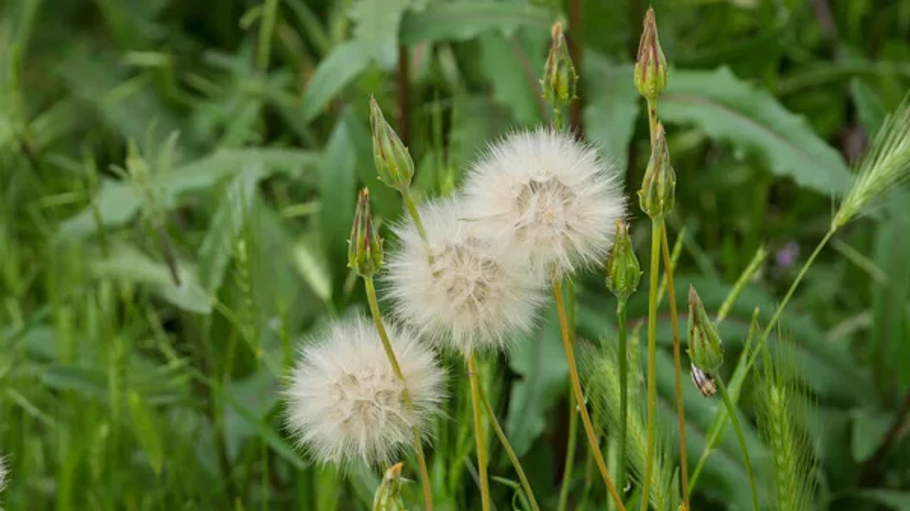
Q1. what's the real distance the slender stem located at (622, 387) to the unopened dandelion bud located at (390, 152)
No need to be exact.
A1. 9 centimetres

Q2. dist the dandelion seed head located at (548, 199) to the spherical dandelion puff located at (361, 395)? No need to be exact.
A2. 7 centimetres

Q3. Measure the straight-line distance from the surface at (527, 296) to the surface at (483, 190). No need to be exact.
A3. 3 centimetres

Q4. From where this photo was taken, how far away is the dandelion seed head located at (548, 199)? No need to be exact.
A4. 48 centimetres

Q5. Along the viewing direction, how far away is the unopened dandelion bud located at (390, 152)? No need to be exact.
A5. 46 centimetres

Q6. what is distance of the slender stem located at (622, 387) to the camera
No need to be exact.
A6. 50 centimetres

